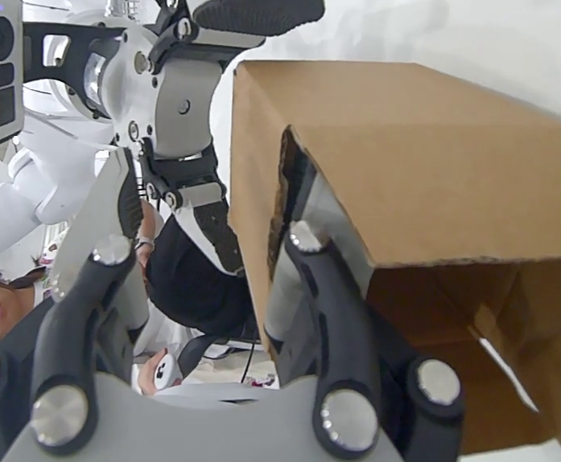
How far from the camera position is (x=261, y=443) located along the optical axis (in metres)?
0.06

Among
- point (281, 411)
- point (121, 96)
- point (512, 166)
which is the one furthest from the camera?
point (121, 96)

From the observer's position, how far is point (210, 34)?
148mm

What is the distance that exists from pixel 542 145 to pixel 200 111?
0.497 feet

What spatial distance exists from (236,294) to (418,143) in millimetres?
703

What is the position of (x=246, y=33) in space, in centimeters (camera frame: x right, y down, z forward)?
(-1.4, -8.2, 14.7)

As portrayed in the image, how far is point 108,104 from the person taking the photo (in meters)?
0.20

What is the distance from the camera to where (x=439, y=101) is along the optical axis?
4.69 inches

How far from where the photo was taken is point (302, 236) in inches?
3.61

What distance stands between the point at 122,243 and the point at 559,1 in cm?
14.3

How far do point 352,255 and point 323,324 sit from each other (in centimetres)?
1.7

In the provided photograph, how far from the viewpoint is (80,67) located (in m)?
0.21

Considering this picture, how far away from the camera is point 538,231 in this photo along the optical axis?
8.7cm

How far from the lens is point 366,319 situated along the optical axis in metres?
0.08

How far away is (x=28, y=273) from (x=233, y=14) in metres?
1.04

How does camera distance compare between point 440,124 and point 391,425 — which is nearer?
point 391,425

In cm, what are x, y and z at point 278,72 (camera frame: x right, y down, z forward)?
(-0.1, -5.5, 12.7)

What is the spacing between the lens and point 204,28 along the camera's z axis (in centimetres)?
13.7

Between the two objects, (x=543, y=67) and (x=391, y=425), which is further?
(x=543, y=67)

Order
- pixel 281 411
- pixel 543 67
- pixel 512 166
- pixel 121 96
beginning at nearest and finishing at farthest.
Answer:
1. pixel 281 411
2. pixel 512 166
3. pixel 543 67
4. pixel 121 96

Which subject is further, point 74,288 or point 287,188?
point 287,188

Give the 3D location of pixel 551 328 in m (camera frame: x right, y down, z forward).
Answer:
(0.078, 0.028, 0.126)

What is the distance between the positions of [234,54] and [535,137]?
0.13 meters
